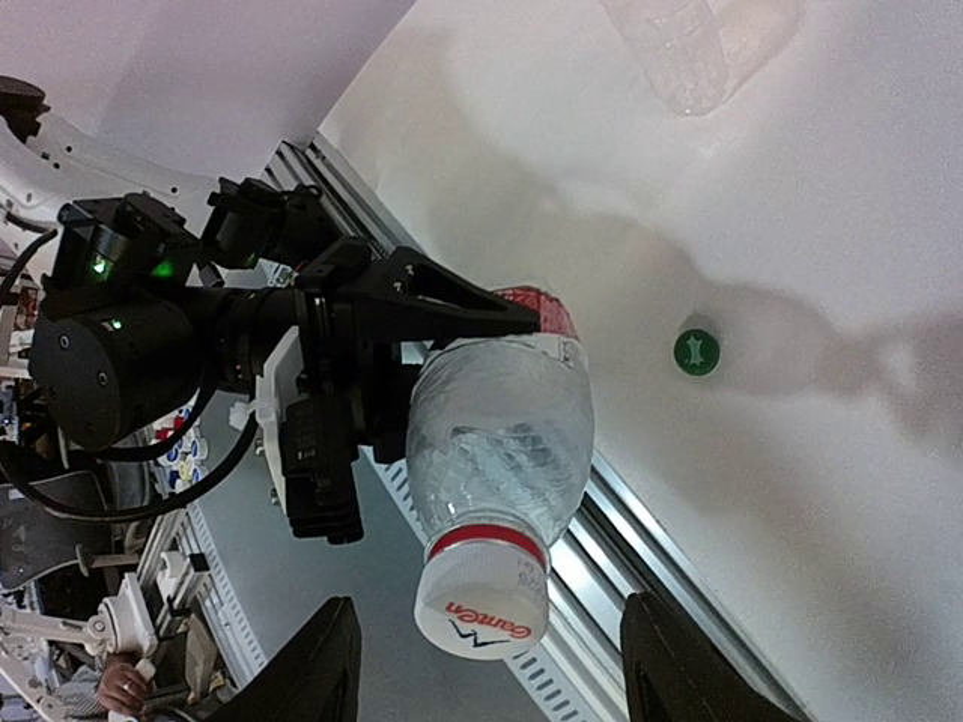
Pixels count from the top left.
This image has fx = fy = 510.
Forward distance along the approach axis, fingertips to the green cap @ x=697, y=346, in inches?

8.7 in

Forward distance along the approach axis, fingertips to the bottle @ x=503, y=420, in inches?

3.3 in

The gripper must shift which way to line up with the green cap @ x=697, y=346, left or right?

right

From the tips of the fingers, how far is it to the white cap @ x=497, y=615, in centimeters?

0.2 cm

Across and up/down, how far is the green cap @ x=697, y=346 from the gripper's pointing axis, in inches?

right: 5.4 in and down: 1.4 in

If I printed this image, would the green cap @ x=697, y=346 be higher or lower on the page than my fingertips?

higher

